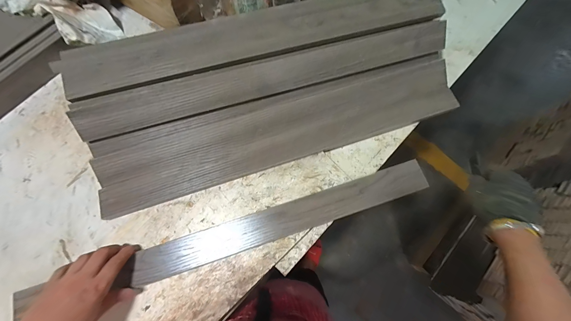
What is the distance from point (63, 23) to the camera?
1.394ft

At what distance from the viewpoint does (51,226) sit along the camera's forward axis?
40.0cm

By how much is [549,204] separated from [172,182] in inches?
45.93

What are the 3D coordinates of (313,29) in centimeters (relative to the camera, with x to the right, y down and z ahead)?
(4.8, -22.5, 41.4)

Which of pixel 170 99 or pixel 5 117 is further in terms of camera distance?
pixel 5 117

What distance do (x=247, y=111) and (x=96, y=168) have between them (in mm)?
263

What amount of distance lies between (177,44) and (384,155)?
0.415m

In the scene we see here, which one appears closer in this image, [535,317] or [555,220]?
[535,317]

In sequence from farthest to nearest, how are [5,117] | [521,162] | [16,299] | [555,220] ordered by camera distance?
1. [521,162]
2. [555,220]
3. [5,117]
4. [16,299]

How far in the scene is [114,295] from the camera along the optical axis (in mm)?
329

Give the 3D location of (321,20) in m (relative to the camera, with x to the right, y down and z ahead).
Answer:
(0.063, -0.245, 0.424)

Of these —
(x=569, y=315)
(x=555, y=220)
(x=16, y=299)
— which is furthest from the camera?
(x=555, y=220)

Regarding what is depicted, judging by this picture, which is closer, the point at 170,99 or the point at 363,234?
the point at 170,99

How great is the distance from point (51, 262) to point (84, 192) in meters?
0.117

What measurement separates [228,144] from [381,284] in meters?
1.187

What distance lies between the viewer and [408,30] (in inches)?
17.50

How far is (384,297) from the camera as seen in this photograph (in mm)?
1198

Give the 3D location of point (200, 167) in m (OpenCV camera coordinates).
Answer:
(-0.145, 0.011, 0.411)

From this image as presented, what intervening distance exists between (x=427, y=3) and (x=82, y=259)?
2.284 ft

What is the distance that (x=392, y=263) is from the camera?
1.229m

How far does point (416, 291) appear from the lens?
44.66 inches

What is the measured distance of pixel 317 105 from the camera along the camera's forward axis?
43.1cm

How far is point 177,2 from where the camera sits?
44.1 cm
